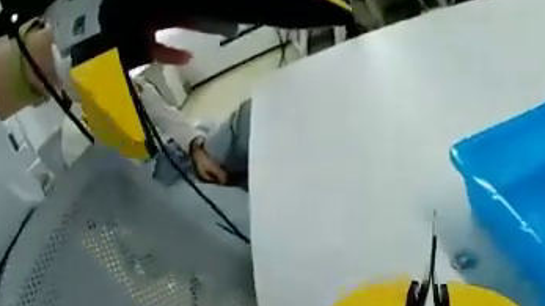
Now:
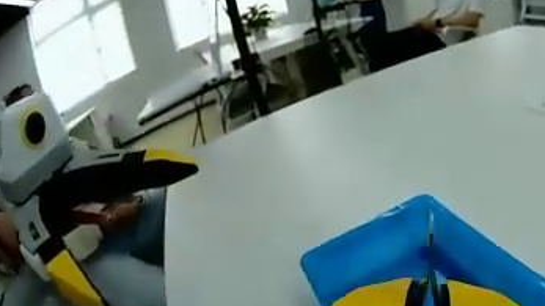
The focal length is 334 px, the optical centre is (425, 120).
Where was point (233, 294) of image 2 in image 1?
[337, 203]
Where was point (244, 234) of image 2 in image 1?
[349, 139]
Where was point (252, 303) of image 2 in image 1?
[362, 213]
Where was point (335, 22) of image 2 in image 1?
out of view
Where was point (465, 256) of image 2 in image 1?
out of view
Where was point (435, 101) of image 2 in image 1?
out of view
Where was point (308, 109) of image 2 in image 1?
[409, 27]
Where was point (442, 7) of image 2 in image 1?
out of view
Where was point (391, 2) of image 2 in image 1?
out of view
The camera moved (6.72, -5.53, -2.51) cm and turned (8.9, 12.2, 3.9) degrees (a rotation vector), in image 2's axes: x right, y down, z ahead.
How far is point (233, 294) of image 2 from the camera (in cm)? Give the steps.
Match in image 1: (337, 203)
Lens distortion: too large to triangulate
Depth ~ 25.0 cm
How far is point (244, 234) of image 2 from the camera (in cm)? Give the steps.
Match in image 1: (349, 139)
Lens distortion: too large to triangulate
Depth ~ 33.3 cm
